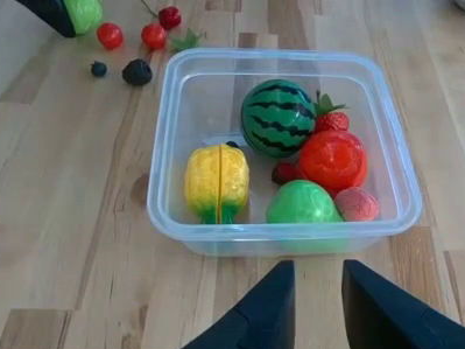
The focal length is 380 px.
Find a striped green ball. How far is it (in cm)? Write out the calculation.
Position in the image: (276, 105)
Opposite edges: (277, 79), (277, 156)
Span in pixels = 156 - 79 = 77 px
Real span ≈ 6.1 cm
Depth = focal length · real span / span in pixels = 380 · 6.1 / 77 = 30.1 cm
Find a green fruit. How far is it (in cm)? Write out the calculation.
Position in the image: (302, 204)
Opposite edges: (272, 201), (332, 201)
Span in pixels = 332 - 272 = 60 px
Real span ≈ 4.2 cm
Depth = focal length · real span / span in pixels = 380 · 4.2 / 60 = 26.6 cm
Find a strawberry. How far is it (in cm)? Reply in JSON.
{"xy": [331, 120], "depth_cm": 32.2}
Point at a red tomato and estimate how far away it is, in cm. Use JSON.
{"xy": [108, 30], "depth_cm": 38.3}
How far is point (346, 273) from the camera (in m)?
0.098
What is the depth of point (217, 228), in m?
0.231
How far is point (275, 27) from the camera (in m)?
0.454
